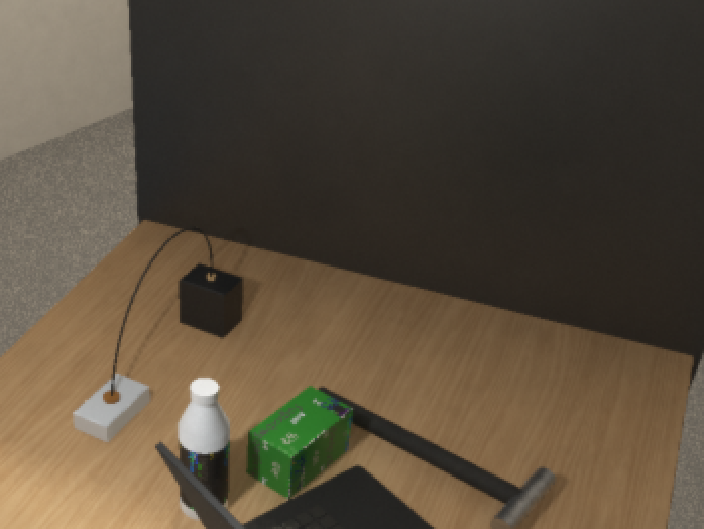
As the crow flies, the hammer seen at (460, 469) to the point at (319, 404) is 0.18m.
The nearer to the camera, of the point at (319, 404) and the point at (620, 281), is the point at (319, 404).
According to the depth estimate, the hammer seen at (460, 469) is 1.21m from the camera.
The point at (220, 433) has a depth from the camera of 1.07m.
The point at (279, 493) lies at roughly 1.17m from the camera.
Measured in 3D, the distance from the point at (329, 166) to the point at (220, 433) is 0.57m.
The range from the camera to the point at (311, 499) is 1.16m.
